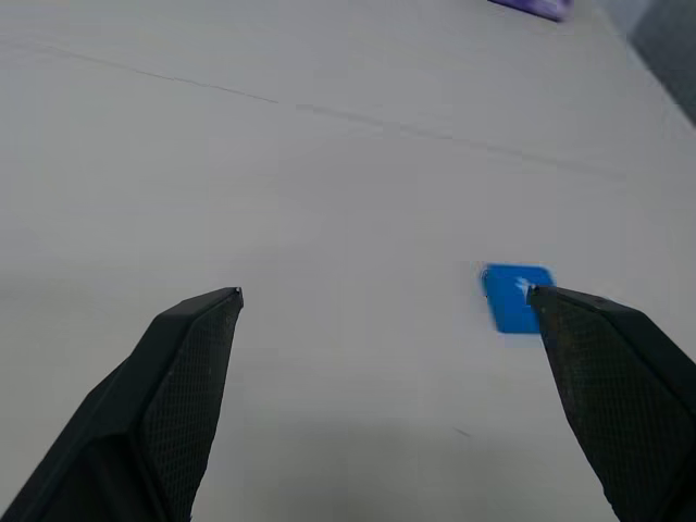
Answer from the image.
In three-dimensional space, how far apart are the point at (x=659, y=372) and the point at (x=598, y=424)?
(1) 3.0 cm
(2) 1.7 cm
(2) 1.7 cm

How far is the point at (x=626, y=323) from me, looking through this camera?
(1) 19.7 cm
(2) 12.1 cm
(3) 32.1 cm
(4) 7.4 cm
(4) 7.4 cm

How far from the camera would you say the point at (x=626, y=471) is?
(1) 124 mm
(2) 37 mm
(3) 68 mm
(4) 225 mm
(3) 68 mm

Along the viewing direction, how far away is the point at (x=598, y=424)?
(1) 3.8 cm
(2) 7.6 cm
(2) 7.6 cm

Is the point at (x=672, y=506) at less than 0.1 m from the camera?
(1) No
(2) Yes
(2) Yes

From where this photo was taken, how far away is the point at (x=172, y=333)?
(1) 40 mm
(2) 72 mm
(2) 72 mm

